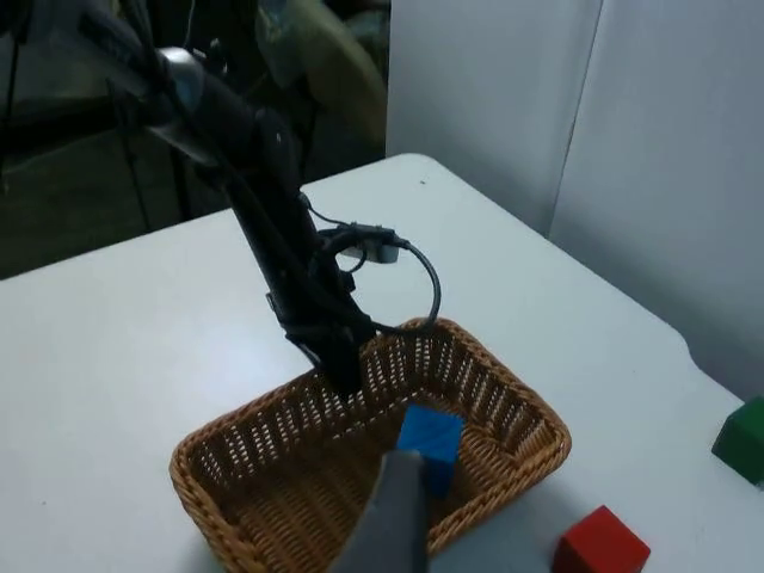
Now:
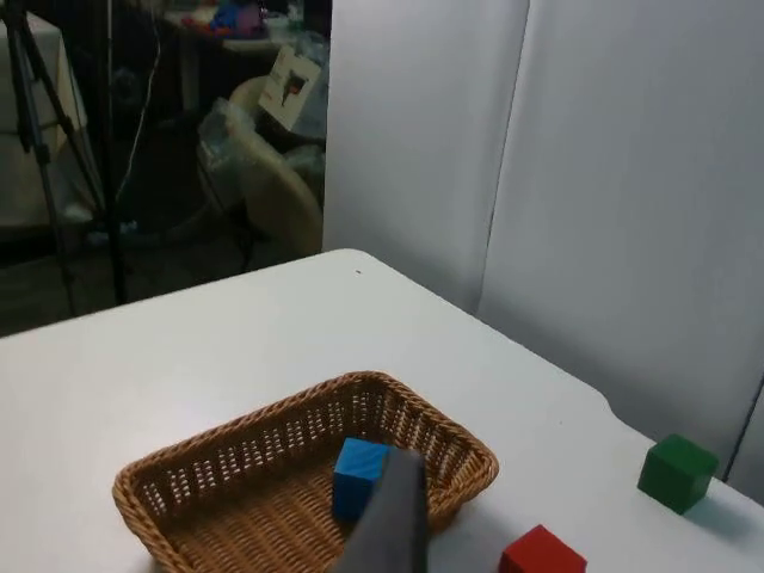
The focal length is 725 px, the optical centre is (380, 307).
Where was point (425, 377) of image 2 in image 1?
[493, 316]
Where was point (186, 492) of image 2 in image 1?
[245, 457]
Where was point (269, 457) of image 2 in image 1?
[328, 415]
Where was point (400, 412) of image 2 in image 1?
[466, 364]
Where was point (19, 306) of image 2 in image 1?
[87, 184]
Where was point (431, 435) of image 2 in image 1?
[499, 395]
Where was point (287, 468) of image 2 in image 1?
[346, 426]
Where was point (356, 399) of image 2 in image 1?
[419, 346]
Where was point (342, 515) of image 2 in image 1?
hidden
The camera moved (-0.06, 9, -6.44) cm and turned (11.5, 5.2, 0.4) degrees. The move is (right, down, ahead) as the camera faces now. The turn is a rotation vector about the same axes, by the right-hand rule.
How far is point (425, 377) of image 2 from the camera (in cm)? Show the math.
Match in image 1: (493, 316)
Lens distortion: small
With the camera's turn undone = (493, 316) rotated by (-11.5, -5.2, -0.4) degrees = (429, 463)
Shift in y = 463 - 377 = 86 px
Pixels from centre = 463 - 307 = 156 px
Depth = (focal length · move down - pixels from centre · move ahead) / shift = (725 · 9 - 156 · (-6.44)) / 86 = (6525 - (-1004.64)) / 86 = 7529.64 / 86 = 87.6 cm
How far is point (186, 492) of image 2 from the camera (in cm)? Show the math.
Match in image 1: (245, 457)
Lens distortion: small
With the camera's turn undone = (245, 457) rotated by (-11.5, -5.2, -0.4) degrees = (166, 624)
Shift in y = 624 - 492 = 132 px
Pixels from centre = 624 - 307 = 317 px
Depth = (focal length · move down - pixels from centre · move ahead) / shift = (725 · 9 - 317 · (-6.44)) / 132 = (6525 - (-2041.48)) / 132 = 8566.48 / 132 = 64.9 cm
